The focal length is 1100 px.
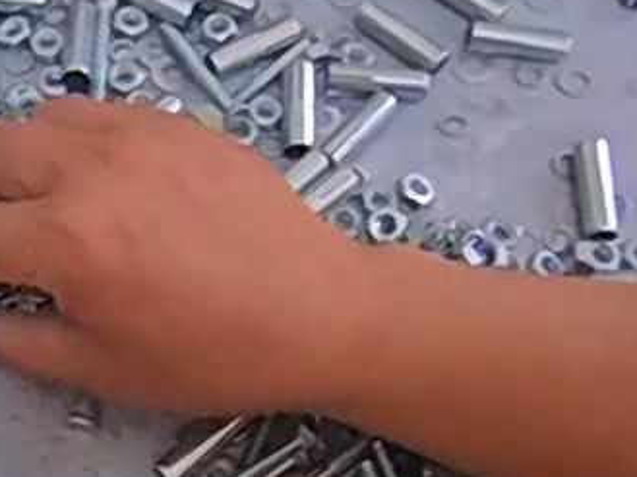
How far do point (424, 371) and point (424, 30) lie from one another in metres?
0.18

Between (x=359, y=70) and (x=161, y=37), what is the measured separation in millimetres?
79

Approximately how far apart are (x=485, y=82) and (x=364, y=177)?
0.07m

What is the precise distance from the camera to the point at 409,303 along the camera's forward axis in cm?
32.7

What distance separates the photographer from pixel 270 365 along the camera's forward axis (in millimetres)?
317

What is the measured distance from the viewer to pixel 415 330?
0.32 m

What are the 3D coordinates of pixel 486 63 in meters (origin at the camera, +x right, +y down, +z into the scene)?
(0.065, -0.069, 0.460)

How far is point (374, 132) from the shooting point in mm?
434

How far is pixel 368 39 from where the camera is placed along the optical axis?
17.88 inches

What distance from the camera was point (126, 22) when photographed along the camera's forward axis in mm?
441

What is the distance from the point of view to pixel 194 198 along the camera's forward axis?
12.56 inches

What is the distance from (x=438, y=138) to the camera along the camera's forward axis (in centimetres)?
43.7

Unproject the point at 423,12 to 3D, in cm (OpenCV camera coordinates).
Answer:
(4.0, -9.0, 46.3)

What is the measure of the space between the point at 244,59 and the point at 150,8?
0.04 m

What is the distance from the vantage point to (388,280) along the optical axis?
1.083 ft

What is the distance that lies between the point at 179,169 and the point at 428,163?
13.3 centimetres

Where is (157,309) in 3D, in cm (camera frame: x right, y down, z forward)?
(-4.5, 2.0, 30.7)
